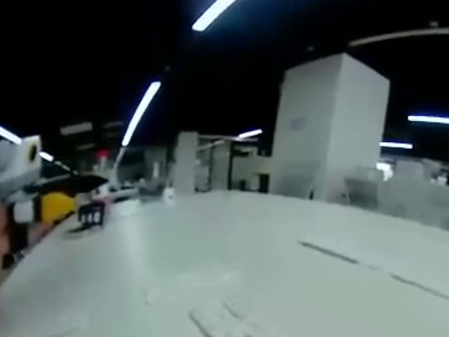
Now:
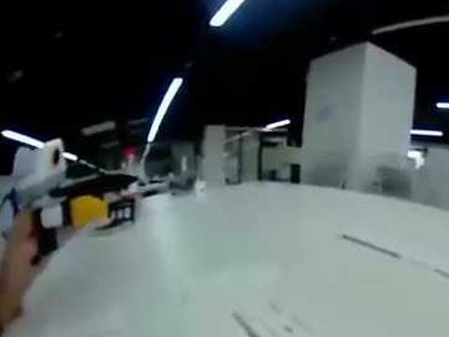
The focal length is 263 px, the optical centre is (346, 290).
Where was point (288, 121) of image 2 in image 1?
[260, 131]
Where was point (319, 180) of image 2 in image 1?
[287, 190]
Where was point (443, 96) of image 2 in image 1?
[415, 109]
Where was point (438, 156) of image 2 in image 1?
[406, 168]
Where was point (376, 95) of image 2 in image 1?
[348, 106]
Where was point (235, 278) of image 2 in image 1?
[198, 286]
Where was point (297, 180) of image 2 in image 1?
[265, 190]
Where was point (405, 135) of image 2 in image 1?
[375, 147]
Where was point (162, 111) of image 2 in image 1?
[139, 115]
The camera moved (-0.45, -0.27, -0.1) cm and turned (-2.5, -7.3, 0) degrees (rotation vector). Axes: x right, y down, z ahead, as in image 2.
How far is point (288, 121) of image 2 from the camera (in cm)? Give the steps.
In image 1: (260, 131)
Lens distortion: too large to triangulate
Estimated depth ≈ 405.0 cm
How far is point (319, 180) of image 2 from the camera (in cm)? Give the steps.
In image 1: (287, 190)
Lens distortion: too large to triangulate
Estimated depth ≈ 296.7 cm
